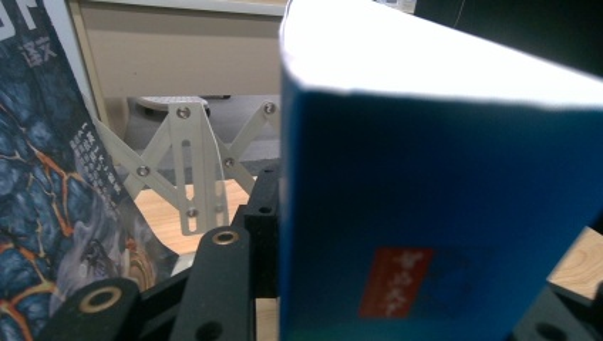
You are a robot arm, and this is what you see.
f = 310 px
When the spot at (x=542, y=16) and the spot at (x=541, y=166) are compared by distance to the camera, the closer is the spot at (x=541, y=166).
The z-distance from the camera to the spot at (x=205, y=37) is 126.3 centimetres.
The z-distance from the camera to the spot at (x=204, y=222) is 29.0 centimetres.
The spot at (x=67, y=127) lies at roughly 17.5 centimetres from the camera.
